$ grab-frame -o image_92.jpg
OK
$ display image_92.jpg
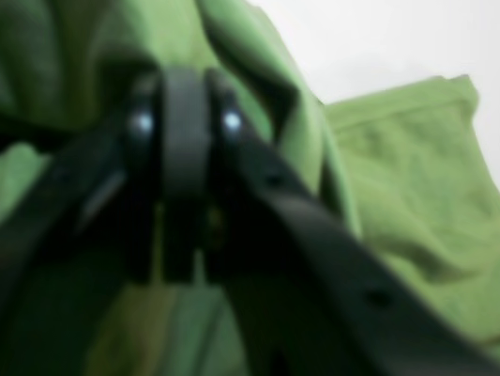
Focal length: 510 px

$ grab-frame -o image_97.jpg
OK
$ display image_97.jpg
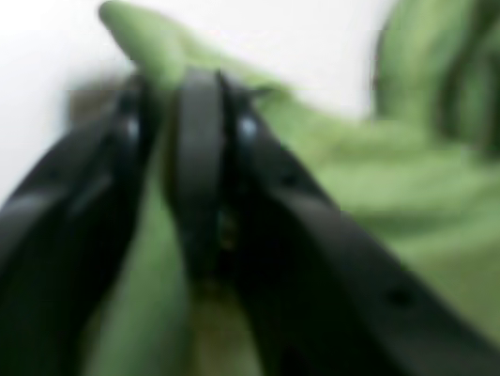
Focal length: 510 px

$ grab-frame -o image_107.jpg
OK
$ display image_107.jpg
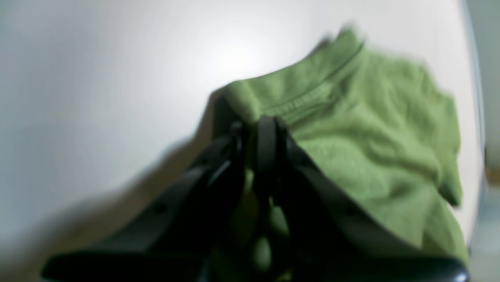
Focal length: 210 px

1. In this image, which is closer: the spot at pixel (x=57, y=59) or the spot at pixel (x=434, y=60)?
The spot at pixel (x=57, y=59).
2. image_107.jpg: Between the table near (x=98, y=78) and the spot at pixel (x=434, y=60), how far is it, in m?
Approx. 0.404 m.
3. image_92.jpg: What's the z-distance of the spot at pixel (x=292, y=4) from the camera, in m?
Approx. 0.270 m.
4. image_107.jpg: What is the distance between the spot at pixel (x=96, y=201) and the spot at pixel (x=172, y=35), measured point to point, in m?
Approx. 0.077 m.
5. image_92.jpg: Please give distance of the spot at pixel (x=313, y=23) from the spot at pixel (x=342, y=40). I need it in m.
Approx. 0.021 m.
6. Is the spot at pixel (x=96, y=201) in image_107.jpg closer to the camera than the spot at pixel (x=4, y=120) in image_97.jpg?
Yes.
